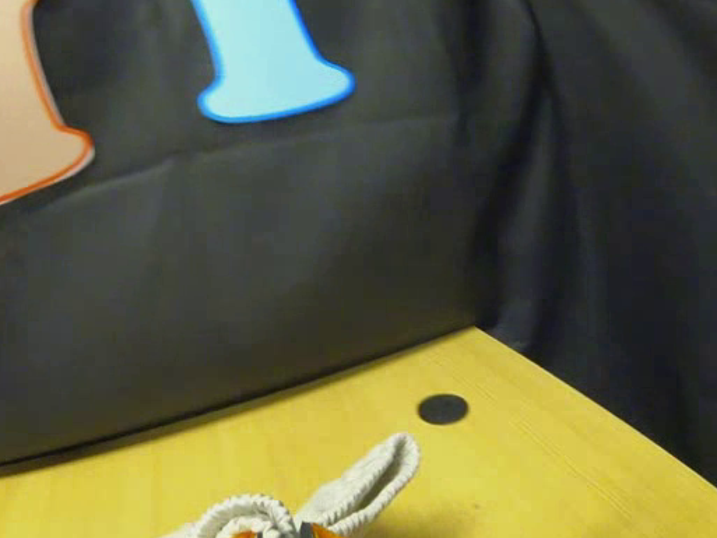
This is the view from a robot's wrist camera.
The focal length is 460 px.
[INFO] farther from camera (the surface at (287,387) vs the surface at (51,373)): the surface at (287,387)
[INFO] range to the surface at (215,141): 16.2 inches
[INFO] the surface at (2,464) depth estimate: 15.1 inches
[INFO] the surface at (97,345) distance from lens: 15.7 inches
[INFO] the surface at (362,157) distance from lens: 18.7 inches
